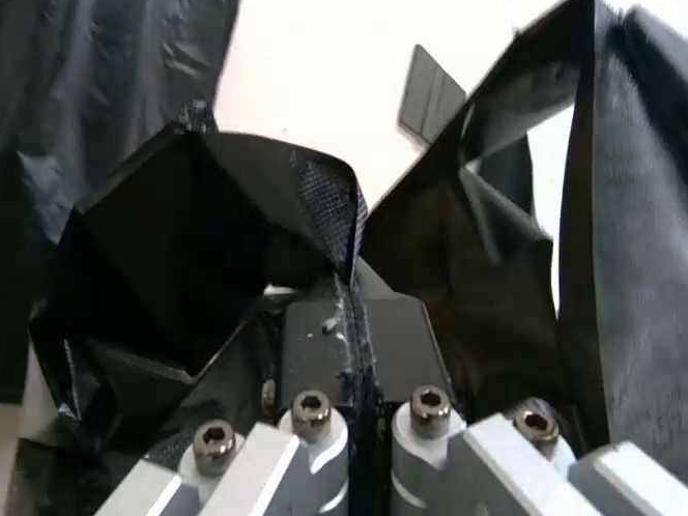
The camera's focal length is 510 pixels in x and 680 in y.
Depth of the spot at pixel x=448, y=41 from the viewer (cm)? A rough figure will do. About 81 cm from the camera.
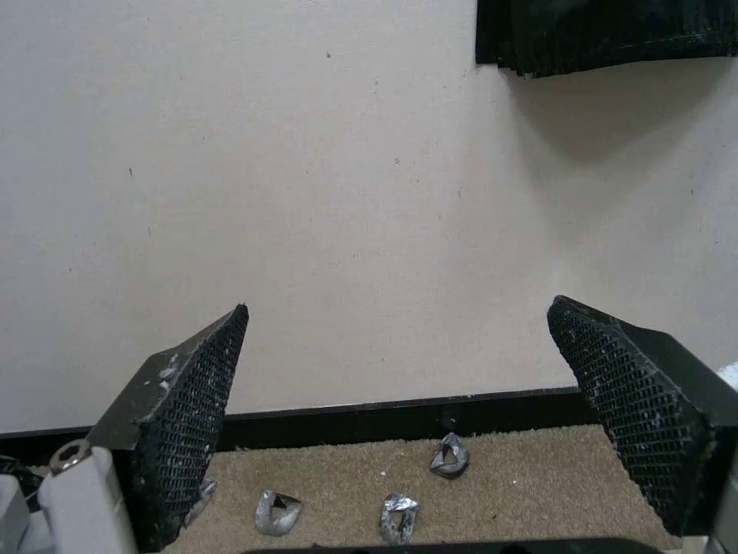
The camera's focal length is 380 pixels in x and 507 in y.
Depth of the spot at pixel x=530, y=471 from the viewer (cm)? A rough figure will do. About 53 cm from the camera.
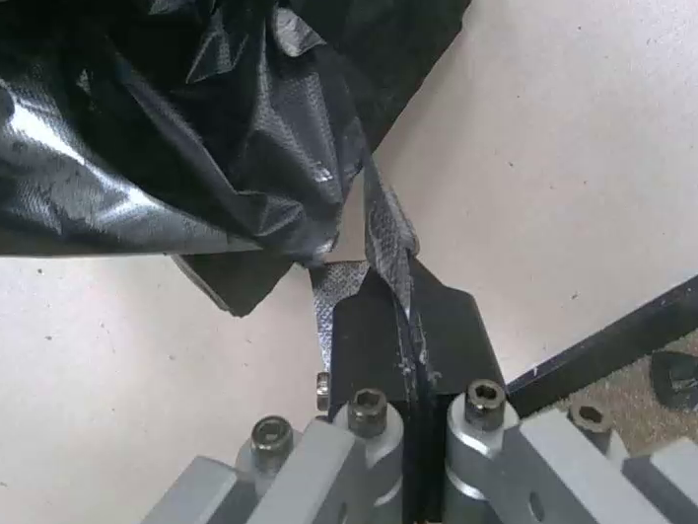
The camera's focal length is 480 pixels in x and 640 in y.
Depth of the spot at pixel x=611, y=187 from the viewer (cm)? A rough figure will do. About 41 cm from the camera.
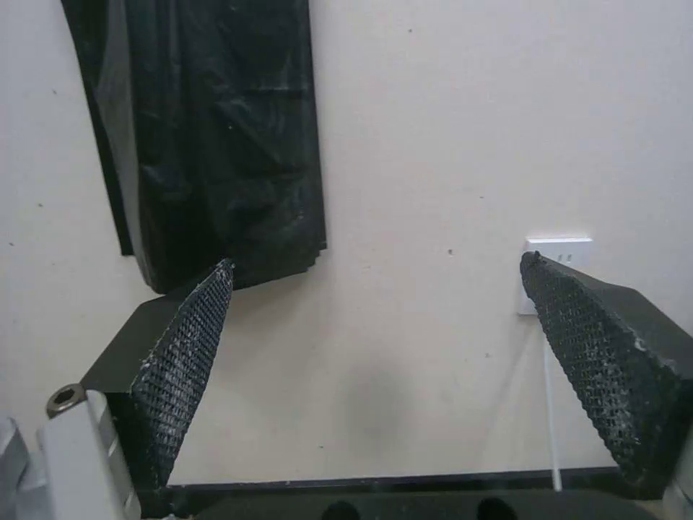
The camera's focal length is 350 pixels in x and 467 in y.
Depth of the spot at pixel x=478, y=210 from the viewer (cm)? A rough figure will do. About 48 cm from the camera.
